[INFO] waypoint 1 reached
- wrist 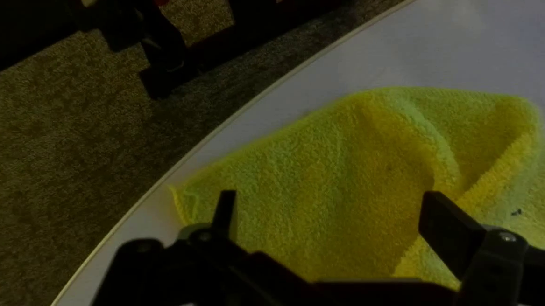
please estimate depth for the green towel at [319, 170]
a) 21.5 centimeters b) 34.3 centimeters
a)
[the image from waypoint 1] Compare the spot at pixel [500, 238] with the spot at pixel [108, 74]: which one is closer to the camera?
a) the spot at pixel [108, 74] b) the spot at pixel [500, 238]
b)
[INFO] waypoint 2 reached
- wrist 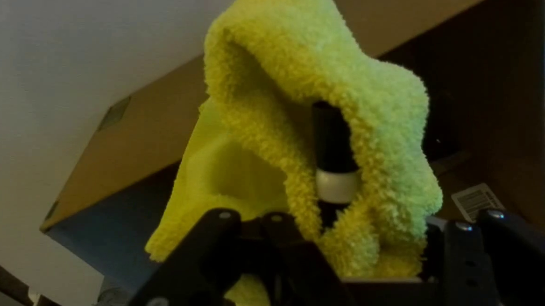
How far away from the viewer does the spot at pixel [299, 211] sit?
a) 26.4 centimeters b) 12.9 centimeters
b)
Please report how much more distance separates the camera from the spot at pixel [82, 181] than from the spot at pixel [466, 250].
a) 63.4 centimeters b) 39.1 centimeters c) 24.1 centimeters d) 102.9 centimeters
c)
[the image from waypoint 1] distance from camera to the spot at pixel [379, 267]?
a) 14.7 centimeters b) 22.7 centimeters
b)
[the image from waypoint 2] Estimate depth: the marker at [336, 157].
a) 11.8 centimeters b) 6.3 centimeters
a)
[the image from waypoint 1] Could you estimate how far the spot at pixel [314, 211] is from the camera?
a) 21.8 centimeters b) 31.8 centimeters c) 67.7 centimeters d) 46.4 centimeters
a)
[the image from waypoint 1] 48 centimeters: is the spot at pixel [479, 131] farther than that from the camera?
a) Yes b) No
b)
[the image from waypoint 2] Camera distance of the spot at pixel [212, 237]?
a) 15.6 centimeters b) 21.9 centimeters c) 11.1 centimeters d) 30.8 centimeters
c)
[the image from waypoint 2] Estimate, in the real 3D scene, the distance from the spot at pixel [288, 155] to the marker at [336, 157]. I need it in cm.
1.9 centimeters.
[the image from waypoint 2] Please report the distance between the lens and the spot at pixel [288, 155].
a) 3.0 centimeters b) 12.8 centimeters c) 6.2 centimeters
b)
